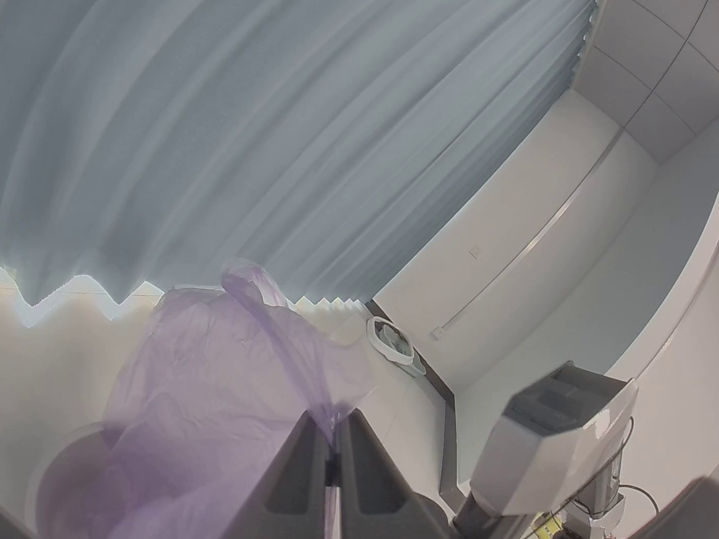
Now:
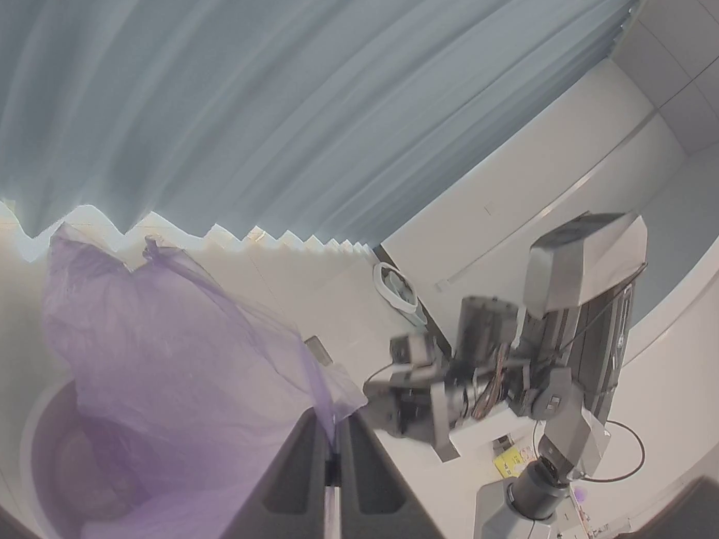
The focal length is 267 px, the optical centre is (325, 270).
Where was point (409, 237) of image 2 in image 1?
[399, 289]
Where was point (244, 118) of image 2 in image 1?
[228, 193]
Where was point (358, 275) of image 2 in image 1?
[352, 331]
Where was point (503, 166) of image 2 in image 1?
[482, 209]
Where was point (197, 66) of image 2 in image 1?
[182, 149]
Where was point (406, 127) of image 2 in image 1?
[382, 187]
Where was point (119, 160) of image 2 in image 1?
[113, 235]
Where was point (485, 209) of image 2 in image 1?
[471, 253]
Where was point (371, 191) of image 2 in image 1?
[356, 250]
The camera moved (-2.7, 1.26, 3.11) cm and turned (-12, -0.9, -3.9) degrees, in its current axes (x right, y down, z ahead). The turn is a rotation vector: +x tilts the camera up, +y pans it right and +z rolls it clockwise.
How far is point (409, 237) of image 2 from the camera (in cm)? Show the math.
Same point in image 1: (399, 289)
Lens distortion: small
With the camera's turn undone = (399, 289) rotated by (12, 0.9, 3.9) degrees = (404, 238)
Disparity in x = 404 - 409 = -5 px, too small to triangulate
Estimated depth ≈ 196.6 cm
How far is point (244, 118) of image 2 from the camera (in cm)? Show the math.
Same point in image 1: (228, 193)
Lens distortion: too large to triangulate
Estimated depth ≈ 52.8 cm
